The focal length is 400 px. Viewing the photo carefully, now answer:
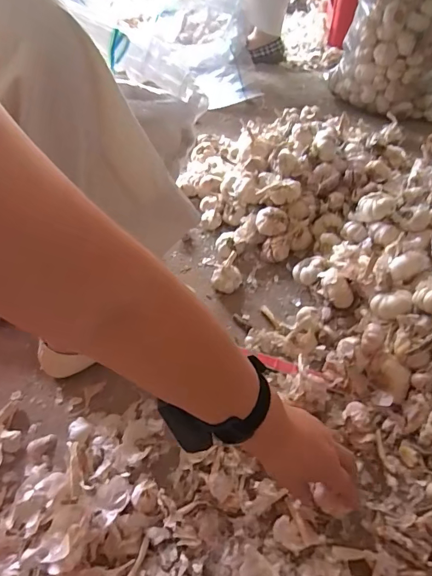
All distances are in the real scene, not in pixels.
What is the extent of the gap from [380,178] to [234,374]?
568 millimetres

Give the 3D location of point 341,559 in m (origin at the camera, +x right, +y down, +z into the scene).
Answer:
(0.140, 0.294, 0.453)

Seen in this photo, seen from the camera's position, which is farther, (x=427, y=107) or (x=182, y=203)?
(x=427, y=107)

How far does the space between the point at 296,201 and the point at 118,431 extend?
0.477m

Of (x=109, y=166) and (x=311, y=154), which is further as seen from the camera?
(x=311, y=154)

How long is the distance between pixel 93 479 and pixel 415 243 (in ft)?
1.865

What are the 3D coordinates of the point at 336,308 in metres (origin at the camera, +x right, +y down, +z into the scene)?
(0.203, 0.033, 0.654)

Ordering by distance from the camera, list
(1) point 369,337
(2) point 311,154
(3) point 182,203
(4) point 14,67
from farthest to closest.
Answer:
(2) point 311,154 > (1) point 369,337 > (3) point 182,203 > (4) point 14,67

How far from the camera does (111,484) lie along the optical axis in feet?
1.686

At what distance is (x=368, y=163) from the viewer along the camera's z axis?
72.0 cm

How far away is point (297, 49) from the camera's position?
1321mm

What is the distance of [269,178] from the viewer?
2.447ft

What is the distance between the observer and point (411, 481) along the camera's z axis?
493mm

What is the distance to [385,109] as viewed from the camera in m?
1.007

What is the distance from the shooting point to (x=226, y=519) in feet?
1.603

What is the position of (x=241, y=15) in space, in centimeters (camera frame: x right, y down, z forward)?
(7.7, -84.1, 114.4)

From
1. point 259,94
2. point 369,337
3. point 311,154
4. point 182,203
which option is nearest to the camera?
point 182,203

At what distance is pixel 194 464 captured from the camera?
1.733 feet

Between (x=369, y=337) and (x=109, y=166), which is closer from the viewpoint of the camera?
(x=109, y=166)

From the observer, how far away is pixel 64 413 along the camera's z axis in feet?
1.954

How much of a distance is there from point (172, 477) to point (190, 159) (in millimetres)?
683

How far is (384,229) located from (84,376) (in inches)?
21.06

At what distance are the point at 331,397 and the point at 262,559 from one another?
0.213 metres
